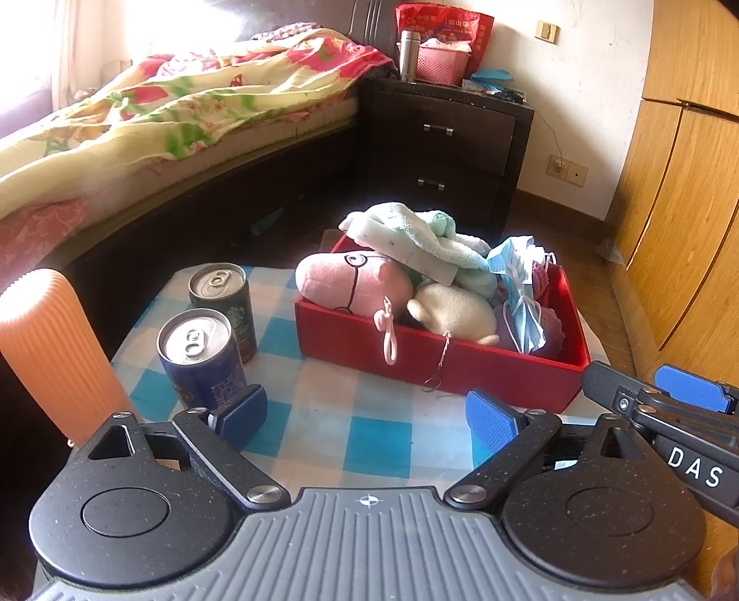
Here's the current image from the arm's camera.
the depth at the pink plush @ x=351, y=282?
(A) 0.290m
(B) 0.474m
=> A
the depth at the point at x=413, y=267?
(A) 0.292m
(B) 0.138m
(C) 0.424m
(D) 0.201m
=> A
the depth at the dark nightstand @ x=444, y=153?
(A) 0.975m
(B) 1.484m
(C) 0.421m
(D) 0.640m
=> A
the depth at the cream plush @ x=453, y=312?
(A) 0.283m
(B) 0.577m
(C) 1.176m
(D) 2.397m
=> A
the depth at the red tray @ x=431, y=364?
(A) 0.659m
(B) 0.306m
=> B
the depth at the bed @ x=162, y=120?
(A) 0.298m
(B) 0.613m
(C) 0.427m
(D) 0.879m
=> C
